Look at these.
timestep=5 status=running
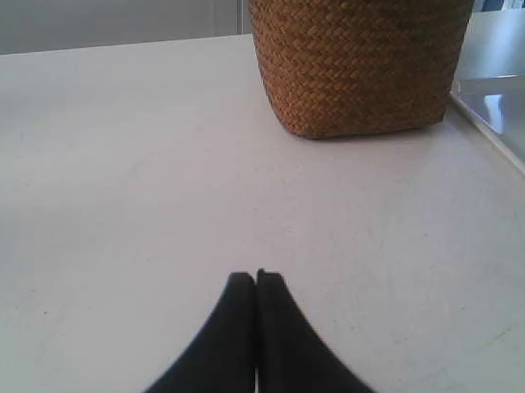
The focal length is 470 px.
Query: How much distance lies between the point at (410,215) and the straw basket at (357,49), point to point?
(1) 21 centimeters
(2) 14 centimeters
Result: (2) 14 centimeters
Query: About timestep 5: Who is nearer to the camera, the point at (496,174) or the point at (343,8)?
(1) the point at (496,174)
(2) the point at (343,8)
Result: (2) the point at (343,8)
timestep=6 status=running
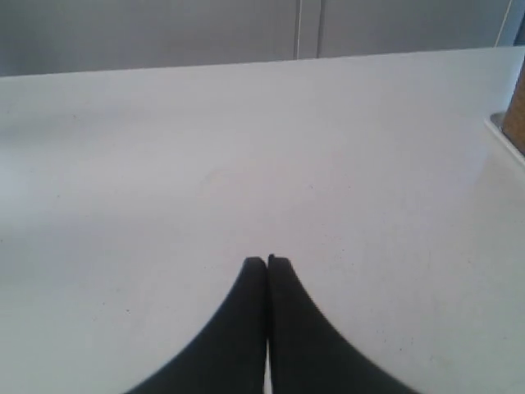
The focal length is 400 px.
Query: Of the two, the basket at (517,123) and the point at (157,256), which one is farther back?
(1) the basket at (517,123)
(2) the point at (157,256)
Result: (1) the basket at (517,123)
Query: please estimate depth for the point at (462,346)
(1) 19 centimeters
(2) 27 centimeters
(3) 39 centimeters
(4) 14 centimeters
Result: (2) 27 centimeters
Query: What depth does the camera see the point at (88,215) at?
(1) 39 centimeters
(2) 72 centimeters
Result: (1) 39 centimeters
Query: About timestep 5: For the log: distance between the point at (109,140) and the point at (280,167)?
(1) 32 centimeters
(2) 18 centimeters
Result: (2) 18 centimeters
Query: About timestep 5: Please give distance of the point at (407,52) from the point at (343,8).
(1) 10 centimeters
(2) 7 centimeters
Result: (2) 7 centimeters
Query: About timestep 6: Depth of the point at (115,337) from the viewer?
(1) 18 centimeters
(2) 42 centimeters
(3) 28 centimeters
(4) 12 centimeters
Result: (3) 28 centimeters
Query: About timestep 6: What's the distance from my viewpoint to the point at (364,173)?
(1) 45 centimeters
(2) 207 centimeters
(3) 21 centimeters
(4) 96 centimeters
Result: (1) 45 centimeters
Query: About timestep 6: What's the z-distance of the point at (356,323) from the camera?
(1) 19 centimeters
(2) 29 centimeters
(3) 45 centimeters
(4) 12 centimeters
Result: (2) 29 centimeters
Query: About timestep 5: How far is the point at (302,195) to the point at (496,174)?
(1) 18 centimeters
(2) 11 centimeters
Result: (1) 18 centimeters
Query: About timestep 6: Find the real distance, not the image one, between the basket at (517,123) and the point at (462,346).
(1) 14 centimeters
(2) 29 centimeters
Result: (2) 29 centimeters
